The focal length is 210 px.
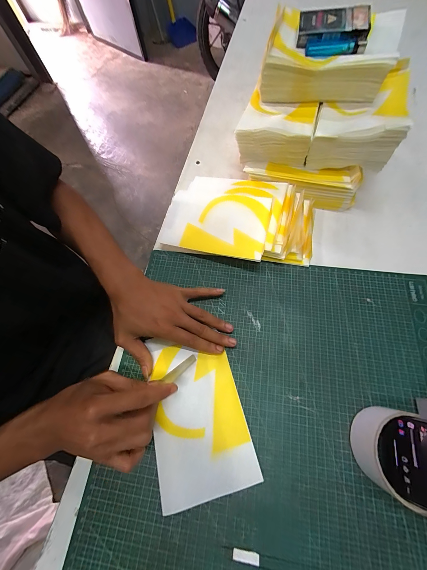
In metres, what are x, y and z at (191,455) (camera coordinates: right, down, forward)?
(-0.026, 0.200, 0.249)

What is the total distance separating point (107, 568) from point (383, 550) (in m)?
0.29

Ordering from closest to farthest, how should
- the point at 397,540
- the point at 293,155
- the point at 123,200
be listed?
1. the point at 397,540
2. the point at 293,155
3. the point at 123,200

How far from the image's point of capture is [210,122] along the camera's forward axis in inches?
21.03

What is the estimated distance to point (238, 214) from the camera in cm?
35.7

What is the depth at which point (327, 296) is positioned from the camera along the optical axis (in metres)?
0.33

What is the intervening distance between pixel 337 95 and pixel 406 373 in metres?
0.43

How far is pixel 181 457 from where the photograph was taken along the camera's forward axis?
9.82 inches

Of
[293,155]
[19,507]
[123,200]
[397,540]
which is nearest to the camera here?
[397,540]

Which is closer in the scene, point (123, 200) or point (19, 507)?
point (19, 507)

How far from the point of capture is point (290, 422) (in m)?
0.27

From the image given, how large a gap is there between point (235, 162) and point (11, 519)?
138.5 centimetres

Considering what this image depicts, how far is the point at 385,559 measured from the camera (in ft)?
0.73

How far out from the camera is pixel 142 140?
1.64 metres

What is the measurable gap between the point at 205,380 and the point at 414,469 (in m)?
0.23

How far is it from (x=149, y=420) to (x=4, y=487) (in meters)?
1.09

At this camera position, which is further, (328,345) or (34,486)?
(34,486)

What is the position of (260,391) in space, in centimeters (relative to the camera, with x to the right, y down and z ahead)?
(6.2, 14.2, 28.5)

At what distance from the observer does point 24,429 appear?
0.23 meters

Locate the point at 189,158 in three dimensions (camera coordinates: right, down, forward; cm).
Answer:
(-5.2, -27.6, 46.6)

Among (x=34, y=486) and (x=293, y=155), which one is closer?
(x=293, y=155)

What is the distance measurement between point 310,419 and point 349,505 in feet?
0.29

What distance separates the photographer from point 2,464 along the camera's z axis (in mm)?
229
